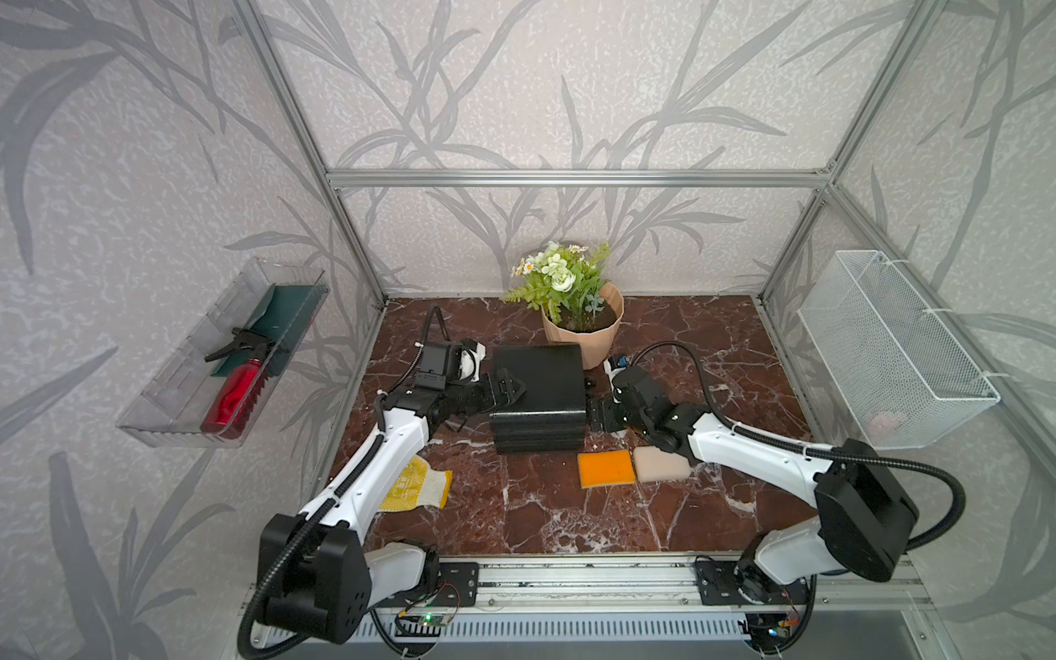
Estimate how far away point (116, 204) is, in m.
0.52
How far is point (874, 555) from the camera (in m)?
0.42
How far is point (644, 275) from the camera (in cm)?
122.6
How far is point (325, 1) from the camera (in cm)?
72.2
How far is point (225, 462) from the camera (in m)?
0.70
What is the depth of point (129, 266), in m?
0.54
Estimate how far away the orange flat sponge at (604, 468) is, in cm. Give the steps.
Real size ≈ 11.8 cm
Edges: (578, 471), (631, 466)
Apparent size = sqrt((631 - 578)^2 + (471 - 466)^2) = 53 px
Focal length ≈ 400 px
Distance from the camera = focal length * real size / apparent size = 400 * 11.8 / 53 = 89.1 cm
